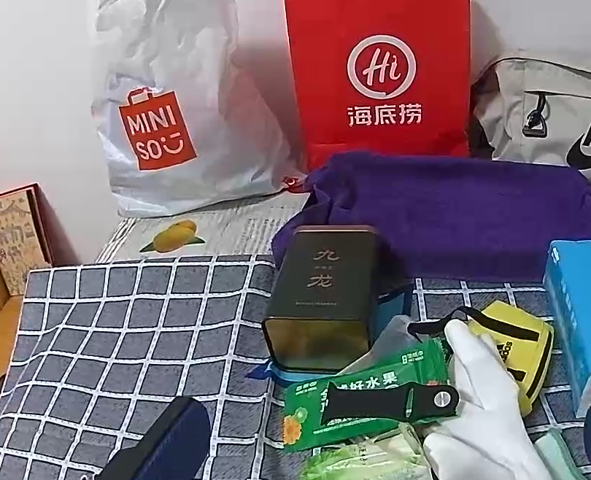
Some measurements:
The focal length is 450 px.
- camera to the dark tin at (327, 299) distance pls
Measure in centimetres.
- Approximately 33.0 centimetres.
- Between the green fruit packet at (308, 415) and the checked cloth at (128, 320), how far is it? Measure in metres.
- approx 0.232 metres
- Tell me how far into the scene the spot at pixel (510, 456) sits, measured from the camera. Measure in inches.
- Its depth is about 8.7 inches.
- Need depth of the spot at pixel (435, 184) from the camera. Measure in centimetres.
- Approximately 55.9 centimetres.
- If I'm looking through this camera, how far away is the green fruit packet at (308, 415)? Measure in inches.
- That's 11.9 inches.
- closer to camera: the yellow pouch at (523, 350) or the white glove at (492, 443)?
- That's the white glove.
